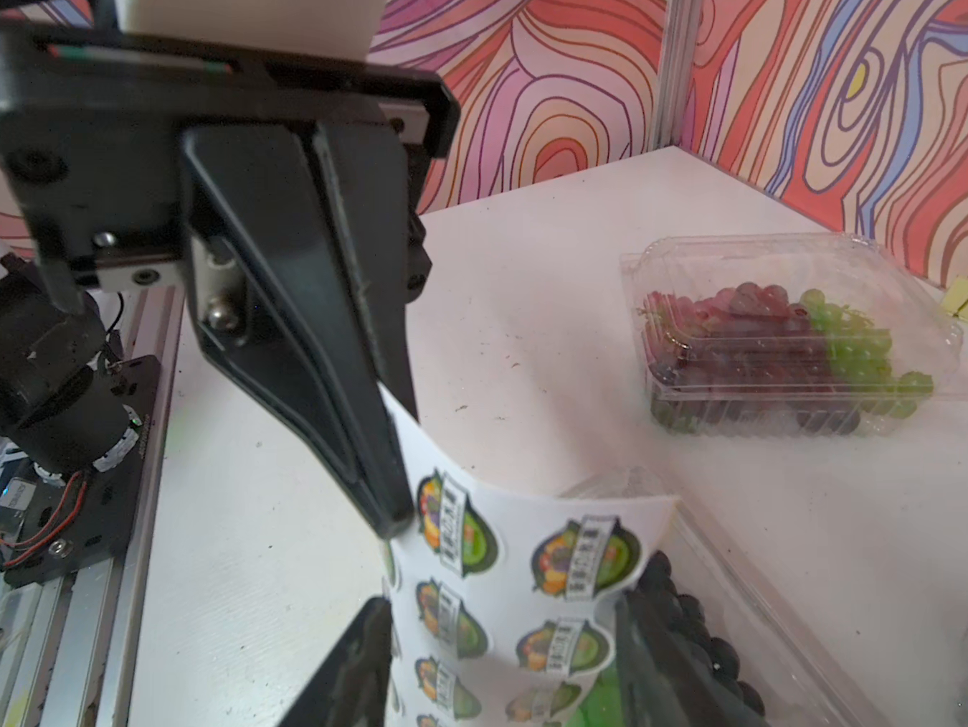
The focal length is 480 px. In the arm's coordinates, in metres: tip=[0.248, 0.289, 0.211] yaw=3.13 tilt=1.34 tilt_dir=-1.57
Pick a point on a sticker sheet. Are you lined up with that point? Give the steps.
Sticker sheet: at (508, 570)
Going straight down, the gripper lands at: (510, 619)
Offset right in the picture ~ 0.000 m
Offset up in the picture ~ 0.002 m
Picture right, in the arm's axes = (cos(yaw), sin(yaw)) = (cos(3.13), sin(3.13)) = (-1.000, 0.012)
Picture up, in the arm's axes = (-sin(yaw), cos(yaw)) = (-0.012, -1.000)
Move = offset right * picture right + offset up * picture up = 0.000 * (-1.000, 0.012) + 0.002 * (-0.012, -1.000) = (0.000, -0.002) m
New position = tip + move = (0.248, 0.289) + (0.000, -0.002) = (0.248, 0.287) m
Length of the move = sqrt(0.000**2 + (-0.002)**2) = 0.002 m
Lined up (within 0.02 m)? 0.002 < 0.02, so yes
